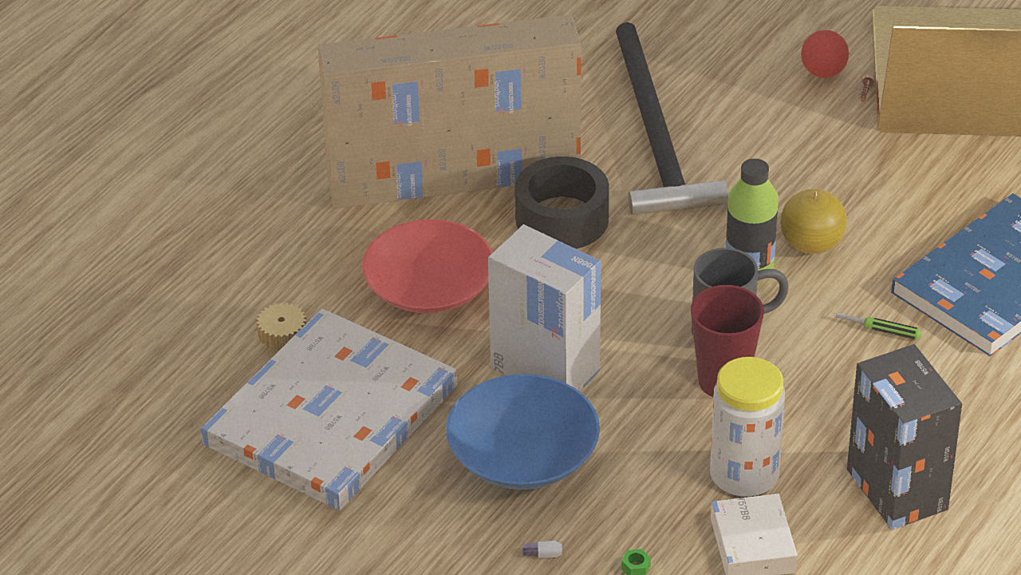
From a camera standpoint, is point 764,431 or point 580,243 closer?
point 764,431

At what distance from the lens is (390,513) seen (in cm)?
293.1

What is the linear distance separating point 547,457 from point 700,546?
0.196 metres

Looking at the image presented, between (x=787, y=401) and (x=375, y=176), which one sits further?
(x=375, y=176)

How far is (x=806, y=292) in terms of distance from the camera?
10.380ft

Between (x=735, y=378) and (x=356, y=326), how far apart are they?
0.454 m

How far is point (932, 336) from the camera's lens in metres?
3.110

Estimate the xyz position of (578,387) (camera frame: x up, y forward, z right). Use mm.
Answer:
(-106, 3049, 72)

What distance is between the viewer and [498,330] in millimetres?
3036

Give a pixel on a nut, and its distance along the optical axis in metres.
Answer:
[636, 557], 2.874 metres

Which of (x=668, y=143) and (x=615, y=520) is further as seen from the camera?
(x=668, y=143)

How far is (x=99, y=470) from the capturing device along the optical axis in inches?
117.34

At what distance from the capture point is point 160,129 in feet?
11.103

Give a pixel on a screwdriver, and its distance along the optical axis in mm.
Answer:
(885, 326), 3106 mm

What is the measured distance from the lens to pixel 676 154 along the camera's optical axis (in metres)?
3.339

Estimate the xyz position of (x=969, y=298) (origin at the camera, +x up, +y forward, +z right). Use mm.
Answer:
(-12, 3122, 498)

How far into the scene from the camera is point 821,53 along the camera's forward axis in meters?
3.399

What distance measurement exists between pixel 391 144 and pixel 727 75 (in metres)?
0.458

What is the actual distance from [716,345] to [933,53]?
473mm
